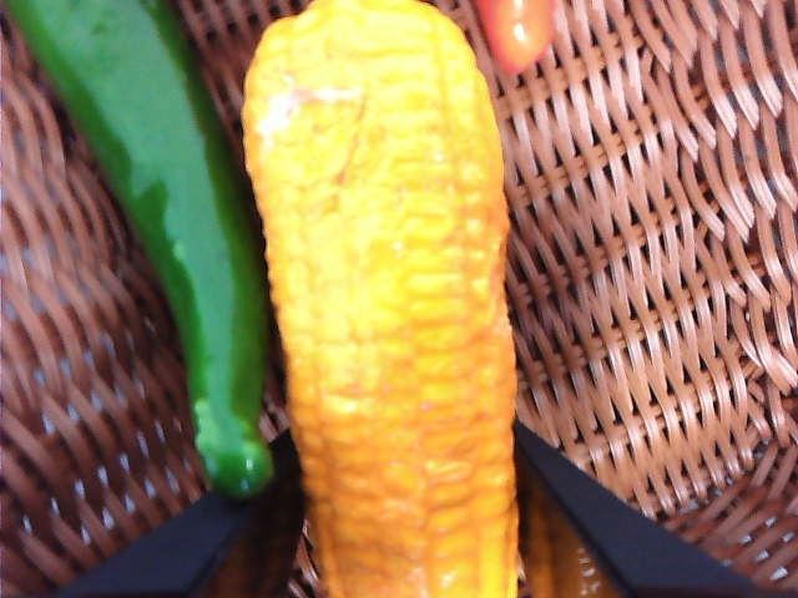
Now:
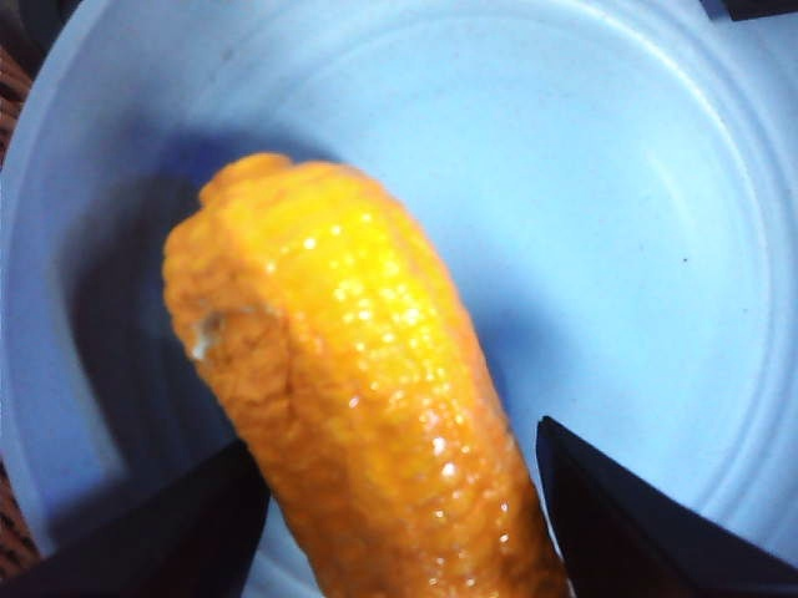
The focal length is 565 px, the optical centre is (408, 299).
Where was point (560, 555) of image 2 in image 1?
on the gripper
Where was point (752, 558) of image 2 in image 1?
on the gripper
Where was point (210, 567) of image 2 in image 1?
on the gripper
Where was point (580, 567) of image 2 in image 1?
on the gripper
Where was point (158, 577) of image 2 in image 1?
on the gripper
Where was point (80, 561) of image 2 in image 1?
on the gripper
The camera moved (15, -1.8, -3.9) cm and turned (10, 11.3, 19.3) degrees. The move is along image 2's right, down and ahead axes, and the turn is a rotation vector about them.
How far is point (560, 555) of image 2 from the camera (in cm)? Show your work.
In image 1: it moves with the camera, so can't triangulate
Depth ~ 10.7 cm
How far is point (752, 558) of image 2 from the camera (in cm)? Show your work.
In image 1: it moves with the camera, so can't triangulate
Depth ~ 7.1 cm
